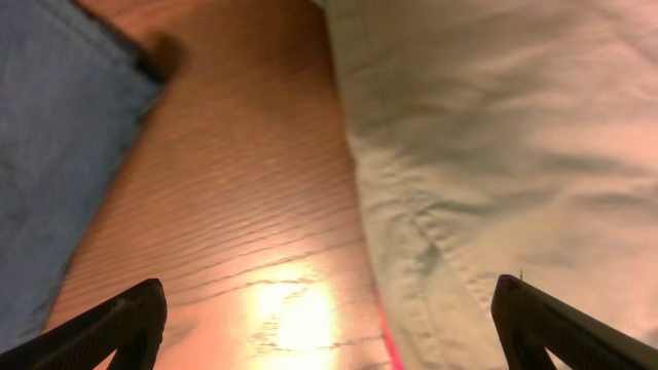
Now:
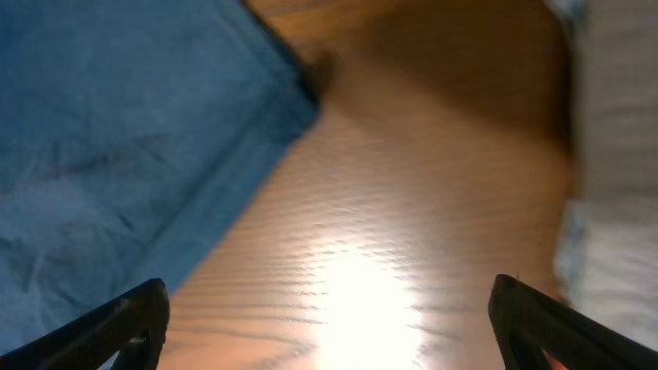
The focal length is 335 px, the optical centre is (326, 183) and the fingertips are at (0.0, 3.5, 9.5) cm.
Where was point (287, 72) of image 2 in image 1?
[126, 59]
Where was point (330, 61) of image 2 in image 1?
[172, 43]
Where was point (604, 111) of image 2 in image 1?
[348, 70]
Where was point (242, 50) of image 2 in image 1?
[80, 45]
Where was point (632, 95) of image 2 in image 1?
[359, 56]
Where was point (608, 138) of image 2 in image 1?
[352, 89]
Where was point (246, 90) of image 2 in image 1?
[90, 83]
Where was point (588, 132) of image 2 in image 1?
[342, 86]
